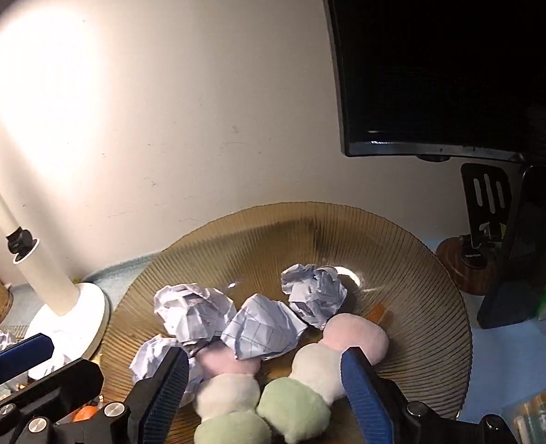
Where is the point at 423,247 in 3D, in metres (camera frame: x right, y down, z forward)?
(0.121, 0.015, 0.206)

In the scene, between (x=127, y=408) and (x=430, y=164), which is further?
(x=430, y=164)

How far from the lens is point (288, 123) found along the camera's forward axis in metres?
0.255

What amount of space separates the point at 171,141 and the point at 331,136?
15.3cm

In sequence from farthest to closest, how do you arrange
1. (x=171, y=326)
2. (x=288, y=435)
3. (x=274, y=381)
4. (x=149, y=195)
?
(x=149, y=195) > (x=171, y=326) > (x=274, y=381) > (x=288, y=435)

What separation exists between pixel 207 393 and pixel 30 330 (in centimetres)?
31.3

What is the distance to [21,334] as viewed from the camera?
28.9 centimetres

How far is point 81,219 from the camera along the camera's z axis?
0.305m

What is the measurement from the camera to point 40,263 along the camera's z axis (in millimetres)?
254

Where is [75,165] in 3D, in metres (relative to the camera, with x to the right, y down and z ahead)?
(-0.221, -0.077, 0.265)

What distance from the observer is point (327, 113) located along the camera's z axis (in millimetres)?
248

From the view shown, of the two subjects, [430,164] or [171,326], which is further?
[430,164]

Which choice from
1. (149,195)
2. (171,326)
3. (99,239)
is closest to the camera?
(171,326)

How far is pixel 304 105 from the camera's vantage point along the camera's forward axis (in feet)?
0.803

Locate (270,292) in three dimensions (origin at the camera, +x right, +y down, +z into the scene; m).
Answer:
(-0.002, 0.072, 0.283)

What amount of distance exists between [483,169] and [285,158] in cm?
21.0

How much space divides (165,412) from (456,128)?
20.2cm

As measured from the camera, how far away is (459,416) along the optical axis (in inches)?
5.84

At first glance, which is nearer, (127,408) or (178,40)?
(127,408)

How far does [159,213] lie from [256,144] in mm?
134

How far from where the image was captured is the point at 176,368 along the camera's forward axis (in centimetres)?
9.4

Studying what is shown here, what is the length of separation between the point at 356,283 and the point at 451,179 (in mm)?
164

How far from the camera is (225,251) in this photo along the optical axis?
292 mm
